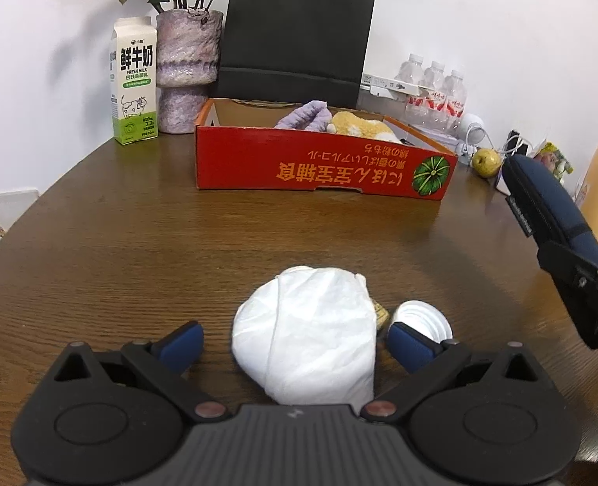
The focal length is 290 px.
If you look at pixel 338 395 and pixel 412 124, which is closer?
pixel 338 395

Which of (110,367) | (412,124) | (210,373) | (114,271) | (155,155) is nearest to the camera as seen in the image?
(110,367)

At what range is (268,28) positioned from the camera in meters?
0.400

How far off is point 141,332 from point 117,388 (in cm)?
10.4

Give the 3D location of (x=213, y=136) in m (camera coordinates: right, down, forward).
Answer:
(-0.084, -0.106, 0.266)

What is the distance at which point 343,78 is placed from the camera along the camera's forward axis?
465mm

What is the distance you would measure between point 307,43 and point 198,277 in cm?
44.6

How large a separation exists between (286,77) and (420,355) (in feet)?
1.609

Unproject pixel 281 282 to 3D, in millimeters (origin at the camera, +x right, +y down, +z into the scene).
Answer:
(-11, 24, 177)

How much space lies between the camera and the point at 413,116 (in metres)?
0.579

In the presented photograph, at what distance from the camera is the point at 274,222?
0.266m

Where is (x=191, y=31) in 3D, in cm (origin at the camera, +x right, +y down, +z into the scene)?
(-17.8, -35.8, 37.0)

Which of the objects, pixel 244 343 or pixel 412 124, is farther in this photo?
pixel 412 124

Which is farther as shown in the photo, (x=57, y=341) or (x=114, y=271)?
(x=114, y=271)

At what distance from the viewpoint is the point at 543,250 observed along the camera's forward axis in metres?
0.129

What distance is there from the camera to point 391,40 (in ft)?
1.706

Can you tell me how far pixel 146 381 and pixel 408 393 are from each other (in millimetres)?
73

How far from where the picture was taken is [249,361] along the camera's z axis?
0.130 m

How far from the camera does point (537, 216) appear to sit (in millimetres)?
133

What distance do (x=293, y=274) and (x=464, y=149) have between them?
2.179ft

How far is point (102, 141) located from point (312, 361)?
707 millimetres

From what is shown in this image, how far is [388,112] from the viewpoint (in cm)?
52.7

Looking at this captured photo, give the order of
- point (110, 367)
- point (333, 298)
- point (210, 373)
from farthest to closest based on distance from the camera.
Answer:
point (333, 298), point (210, 373), point (110, 367)
